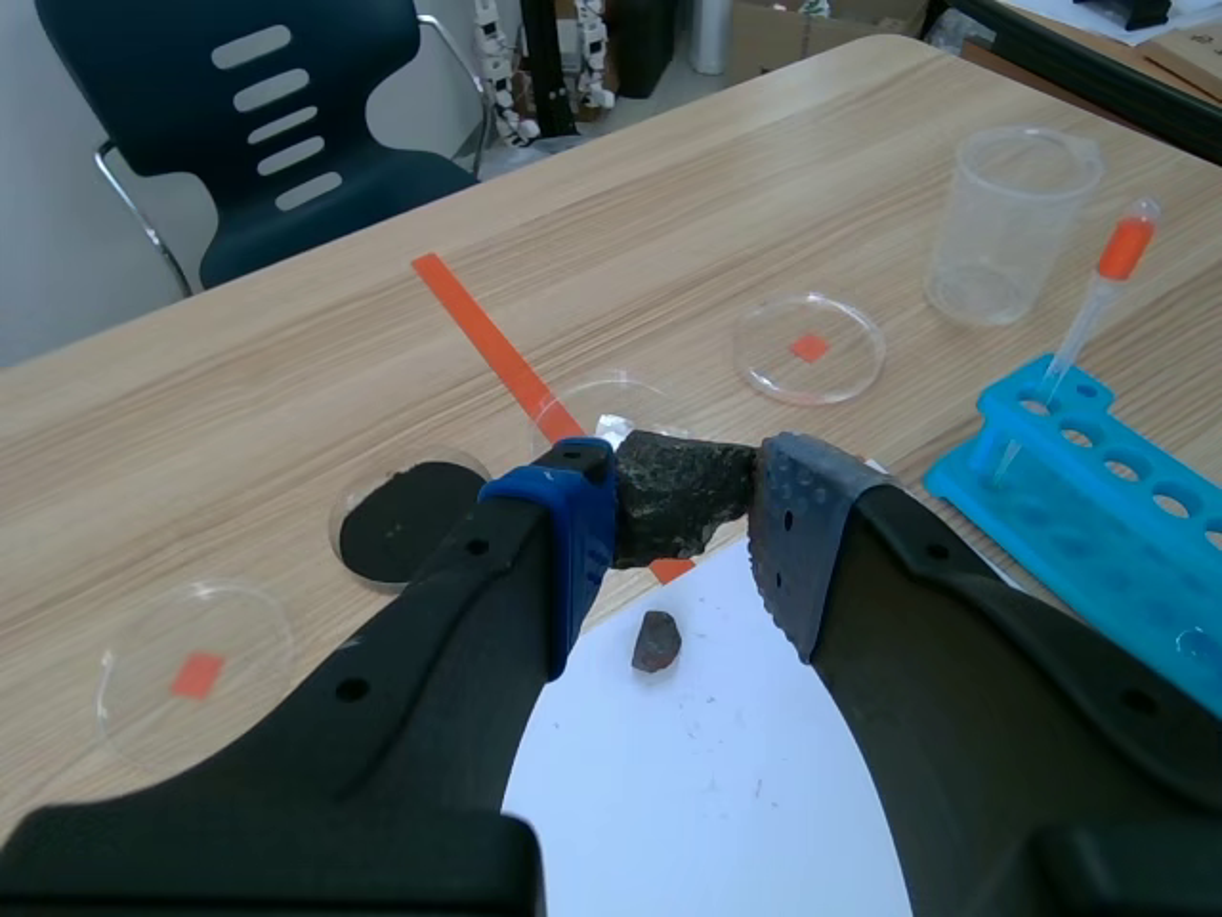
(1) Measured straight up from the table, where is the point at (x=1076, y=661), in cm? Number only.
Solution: 25
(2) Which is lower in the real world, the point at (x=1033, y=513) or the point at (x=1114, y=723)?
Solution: point at (x=1033, y=513)
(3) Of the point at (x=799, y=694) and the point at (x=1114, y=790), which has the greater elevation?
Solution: point at (x=1114, y=790)
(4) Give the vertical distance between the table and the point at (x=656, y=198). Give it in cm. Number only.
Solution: 0
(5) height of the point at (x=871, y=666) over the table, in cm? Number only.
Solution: 22
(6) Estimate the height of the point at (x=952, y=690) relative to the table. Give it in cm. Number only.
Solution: 23
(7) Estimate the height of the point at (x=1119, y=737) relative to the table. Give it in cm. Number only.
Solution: 25
